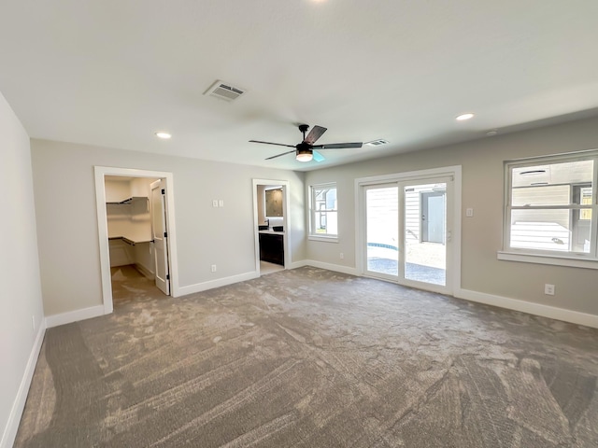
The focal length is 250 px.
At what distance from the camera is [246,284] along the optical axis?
4.86 meters

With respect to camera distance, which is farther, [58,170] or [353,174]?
[353,174]

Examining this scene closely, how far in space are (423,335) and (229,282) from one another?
11.3 ft

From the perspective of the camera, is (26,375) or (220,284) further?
(220,284)

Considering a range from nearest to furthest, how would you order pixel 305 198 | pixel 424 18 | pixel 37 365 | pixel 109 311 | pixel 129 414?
pixel 424 18 < pixel 129 414 < pixel 37 365 < pixel 109 311 < pixel 305 198

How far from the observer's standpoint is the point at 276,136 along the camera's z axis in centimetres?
327

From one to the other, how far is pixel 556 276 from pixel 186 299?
16.9 feet

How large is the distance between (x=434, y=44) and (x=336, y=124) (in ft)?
4.66

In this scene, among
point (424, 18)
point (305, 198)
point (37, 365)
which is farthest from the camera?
point (305, 198)

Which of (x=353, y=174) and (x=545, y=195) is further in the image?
(x=353, y=174)

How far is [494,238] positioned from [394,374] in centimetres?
267

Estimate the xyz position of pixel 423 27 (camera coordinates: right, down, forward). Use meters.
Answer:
(0.68, -1.08, 1.39)

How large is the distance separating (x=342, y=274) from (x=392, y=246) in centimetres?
122

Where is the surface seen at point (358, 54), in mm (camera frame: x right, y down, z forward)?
(378, -1082, 1618)

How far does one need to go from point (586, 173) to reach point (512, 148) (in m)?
0.79

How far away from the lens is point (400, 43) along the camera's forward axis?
4.98 ft

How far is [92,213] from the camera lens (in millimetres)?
3518

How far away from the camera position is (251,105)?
2307 millimetres

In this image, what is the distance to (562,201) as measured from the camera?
125 inches

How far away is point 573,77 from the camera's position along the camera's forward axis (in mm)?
1929

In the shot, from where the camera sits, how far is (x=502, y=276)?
11.7 feet

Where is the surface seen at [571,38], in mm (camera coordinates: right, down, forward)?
(1603, -1092, 1493)

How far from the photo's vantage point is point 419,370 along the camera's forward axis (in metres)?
2.20
